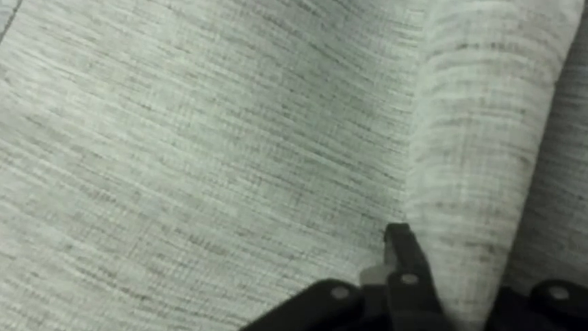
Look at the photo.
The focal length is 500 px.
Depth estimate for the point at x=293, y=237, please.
About 7.0 inches from the camera.
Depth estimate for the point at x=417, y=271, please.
About 5.0 inches from the camera.
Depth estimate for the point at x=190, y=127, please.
About 7.3 inches from the camera.
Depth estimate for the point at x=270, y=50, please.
About 7.4 inches from the camera.
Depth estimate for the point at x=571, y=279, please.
About 5.4 inches from the camera.
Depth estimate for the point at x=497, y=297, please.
About 4.5 inches from the camera.
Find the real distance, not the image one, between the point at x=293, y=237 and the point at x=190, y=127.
About 2.2 inches, straight-line.
